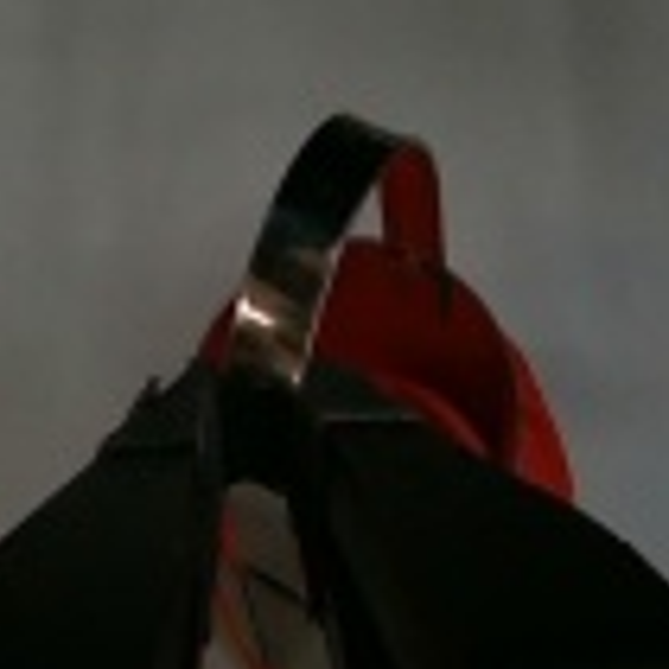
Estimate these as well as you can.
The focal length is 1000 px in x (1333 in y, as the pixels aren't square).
At what distance from the camera does the surface at (3, 9) appear? Round it. Write numbers in words.
ten inches

What's the camera's distance to the surface at (602, 168)? Round it. Write numbers in words.
nine inches

Work out how far the surface at (582, 359) is from the surface at (149, 309). Round it. Write numbers in words.
four inches

